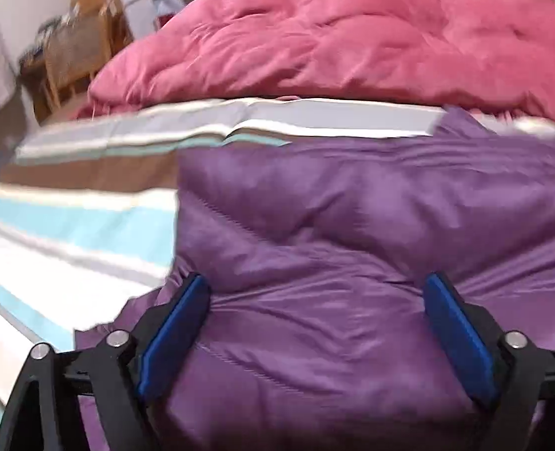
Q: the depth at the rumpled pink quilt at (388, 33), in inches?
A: 14.0in
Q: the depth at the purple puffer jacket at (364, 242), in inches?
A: 4.3in
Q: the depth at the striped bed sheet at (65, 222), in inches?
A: 9.0in
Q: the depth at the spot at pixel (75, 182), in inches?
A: 10.2in
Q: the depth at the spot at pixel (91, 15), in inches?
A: 31.8in
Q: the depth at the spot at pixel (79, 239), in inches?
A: 8.3in
